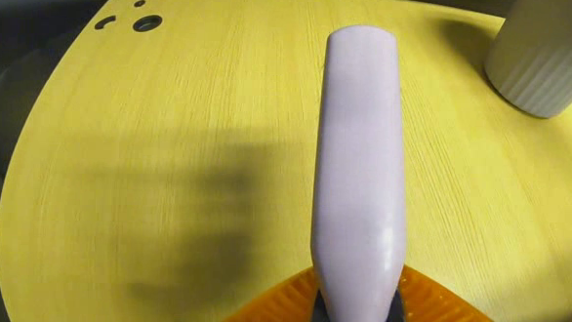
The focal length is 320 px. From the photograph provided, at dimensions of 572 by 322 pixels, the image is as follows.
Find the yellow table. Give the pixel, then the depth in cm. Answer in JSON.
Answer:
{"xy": [146, 158], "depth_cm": 33.7}

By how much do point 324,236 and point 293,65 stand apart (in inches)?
14.69

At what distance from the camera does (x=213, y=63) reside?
42.8cm

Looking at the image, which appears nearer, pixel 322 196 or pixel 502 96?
pixel 322 196

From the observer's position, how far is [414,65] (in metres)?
0.450

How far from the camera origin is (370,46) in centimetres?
13.2

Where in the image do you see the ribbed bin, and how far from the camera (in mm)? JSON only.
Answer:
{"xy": [561, 46], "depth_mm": 285}

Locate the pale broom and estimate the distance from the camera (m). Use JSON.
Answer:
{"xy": [361, 158], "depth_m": 0.115}

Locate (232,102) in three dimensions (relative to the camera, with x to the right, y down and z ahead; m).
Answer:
(-0.069, -0.081, 0.388)

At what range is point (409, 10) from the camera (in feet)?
1.860

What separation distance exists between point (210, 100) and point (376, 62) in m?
0.297

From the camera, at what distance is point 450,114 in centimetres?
39.5

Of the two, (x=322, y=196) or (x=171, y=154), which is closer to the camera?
(x=322, y=196)

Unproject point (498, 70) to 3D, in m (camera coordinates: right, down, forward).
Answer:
(0.354, -0.170, 0.416)

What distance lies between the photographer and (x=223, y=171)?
1.095 ft

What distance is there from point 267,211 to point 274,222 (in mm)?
15

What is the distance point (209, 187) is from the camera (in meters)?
0.322

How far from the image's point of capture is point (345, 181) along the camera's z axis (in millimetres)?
113

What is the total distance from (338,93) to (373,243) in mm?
71

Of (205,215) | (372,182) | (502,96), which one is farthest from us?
(502,96)
